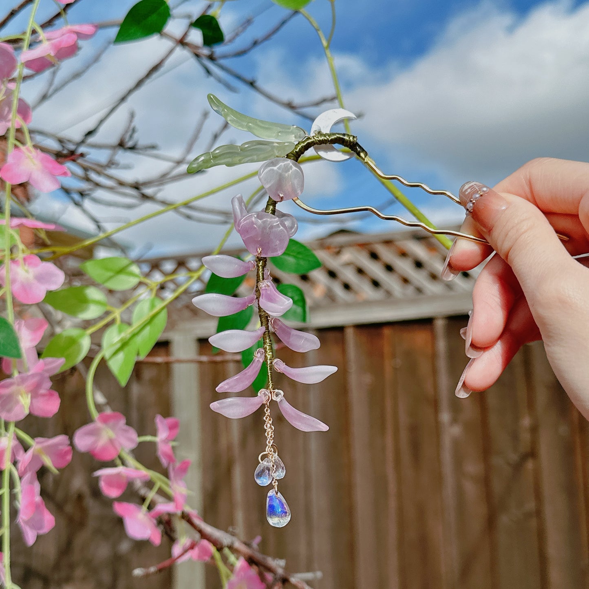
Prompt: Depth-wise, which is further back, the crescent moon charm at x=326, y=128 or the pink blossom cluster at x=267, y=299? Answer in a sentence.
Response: Out of the crescent moon charm at x=326, y=128 and the pink blossom cluster at x=267, y=299, the one further from the camera is the crescent moon charm.

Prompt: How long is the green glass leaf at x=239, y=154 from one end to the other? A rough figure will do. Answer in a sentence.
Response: The physical length of the green glass leaf at x=239, y=154 comes to roughly 0.04 m.

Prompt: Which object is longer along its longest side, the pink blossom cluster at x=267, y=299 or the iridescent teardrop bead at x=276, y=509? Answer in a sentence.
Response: In actual size, the bigger of the iridescent teardrop bead at x=276, y=509 and the pink blossom cluster at x=267, y=299 is the pink blossom cluster.

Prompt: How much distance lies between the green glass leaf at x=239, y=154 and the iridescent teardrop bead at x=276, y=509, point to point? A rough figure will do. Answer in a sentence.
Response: distance from the green glass leaf at x=239, y=154 to the iridescent teardrop bead at x=276, y=509 is roughly 0.13 m

